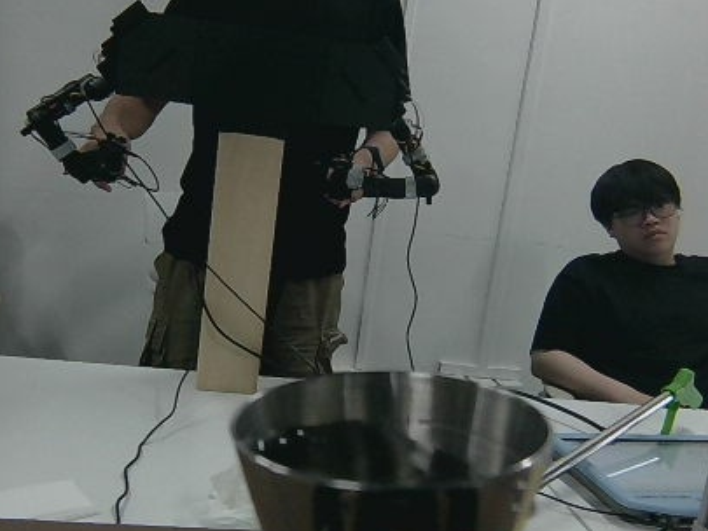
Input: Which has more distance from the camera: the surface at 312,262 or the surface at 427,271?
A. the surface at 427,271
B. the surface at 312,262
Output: A.
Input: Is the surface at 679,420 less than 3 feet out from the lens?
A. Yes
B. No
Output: B.
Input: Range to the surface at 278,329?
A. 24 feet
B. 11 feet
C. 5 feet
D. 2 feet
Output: C.
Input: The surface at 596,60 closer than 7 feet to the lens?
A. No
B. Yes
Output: A.
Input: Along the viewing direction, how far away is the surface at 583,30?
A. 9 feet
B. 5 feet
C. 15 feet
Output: A.
